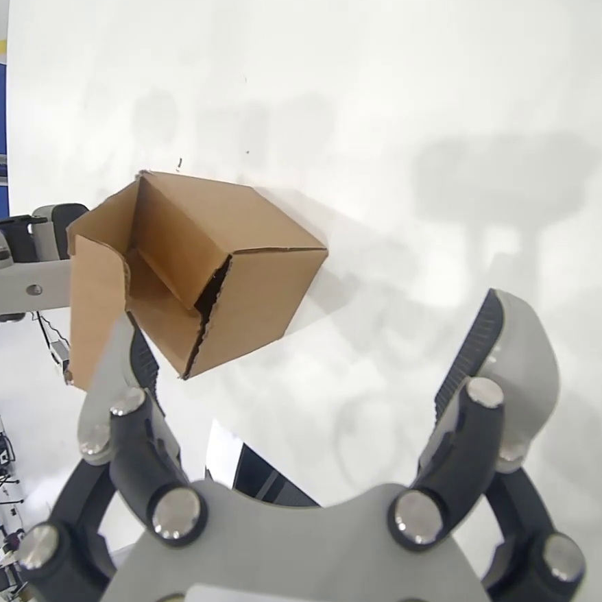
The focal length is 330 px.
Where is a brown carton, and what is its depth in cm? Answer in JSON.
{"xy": [214, 271], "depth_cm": 14.3}
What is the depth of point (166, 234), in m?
0.158
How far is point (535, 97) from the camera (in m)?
0.136
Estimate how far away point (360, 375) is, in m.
0.205
